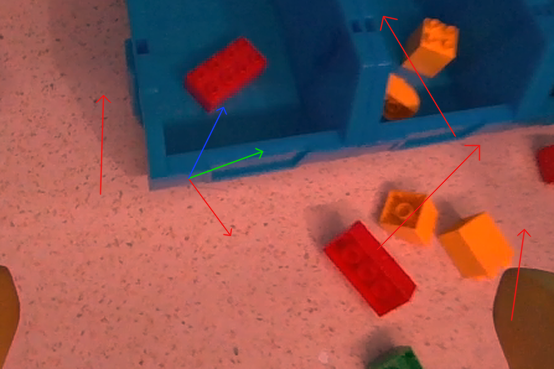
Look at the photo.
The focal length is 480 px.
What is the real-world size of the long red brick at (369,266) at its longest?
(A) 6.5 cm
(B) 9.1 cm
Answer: (A)
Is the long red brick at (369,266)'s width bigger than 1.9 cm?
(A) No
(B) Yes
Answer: (B)
